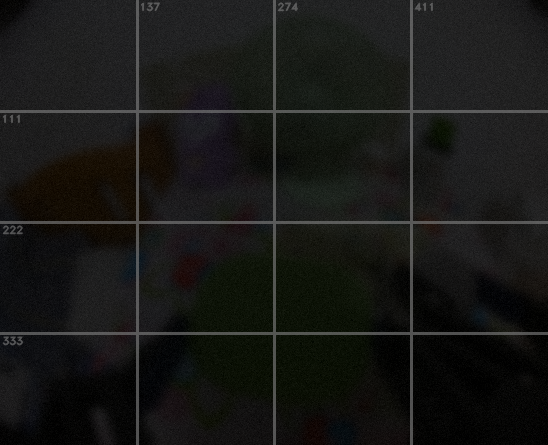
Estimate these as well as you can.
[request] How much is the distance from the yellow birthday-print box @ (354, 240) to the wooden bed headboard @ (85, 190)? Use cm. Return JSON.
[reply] {"answer_cm": 78.1}
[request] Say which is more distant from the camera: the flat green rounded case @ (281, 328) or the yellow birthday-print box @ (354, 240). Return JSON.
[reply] {"answer": "yellow birthday-print box"}
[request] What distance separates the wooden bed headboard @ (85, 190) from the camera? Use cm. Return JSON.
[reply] {"answer_cm": 57.9}
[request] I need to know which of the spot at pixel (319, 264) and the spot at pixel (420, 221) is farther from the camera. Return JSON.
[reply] {"answer": "spot at pixel (420, 221)"}
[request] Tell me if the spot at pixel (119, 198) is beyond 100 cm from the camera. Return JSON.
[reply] {"answer": false}
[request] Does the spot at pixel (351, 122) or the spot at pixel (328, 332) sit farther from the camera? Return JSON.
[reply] {"answer": "spot at pixel (351, 122)"}
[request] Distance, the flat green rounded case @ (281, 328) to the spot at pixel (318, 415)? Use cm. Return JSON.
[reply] {"answer_cm": 19.4}
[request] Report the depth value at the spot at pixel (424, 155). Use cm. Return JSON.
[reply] {"answer_cm": 38.2}
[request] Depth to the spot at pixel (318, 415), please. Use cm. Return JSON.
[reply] {"answer_cm": 19.3}
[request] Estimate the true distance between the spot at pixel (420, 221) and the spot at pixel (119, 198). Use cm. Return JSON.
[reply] {"answer_cm": 78.9}
